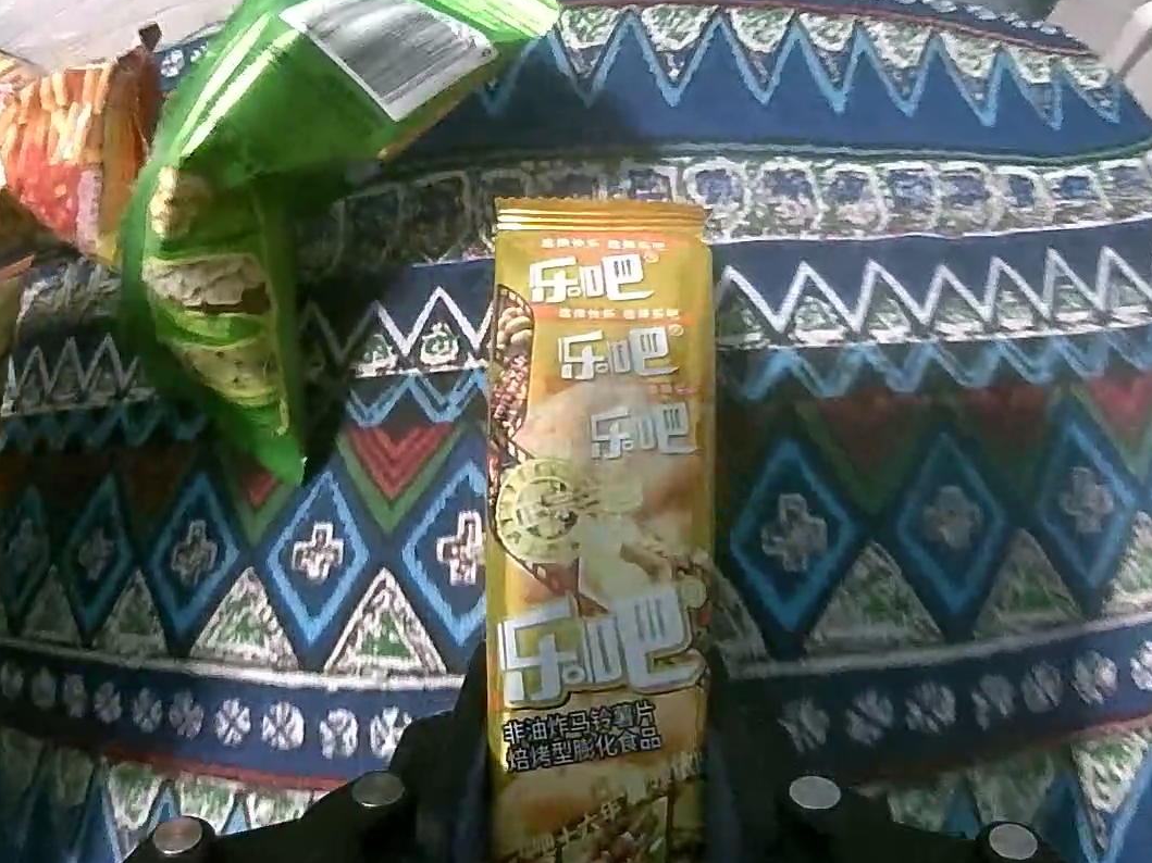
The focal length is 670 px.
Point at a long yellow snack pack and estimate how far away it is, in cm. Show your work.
Position in the image: (599, 471)
Opposite edges: (487, 703), (708, 707)
Size in the image = √((708 − 487)² + (707 − 703)²) = 221 px
Real size ≈ 3.2 cm
Depth = focal length × real size ÷ size in the image = 670 × 3.2 ÷ 221 = 9.7 cm
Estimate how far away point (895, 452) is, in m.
0.140
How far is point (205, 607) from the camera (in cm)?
14.4
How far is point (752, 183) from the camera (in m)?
0.156
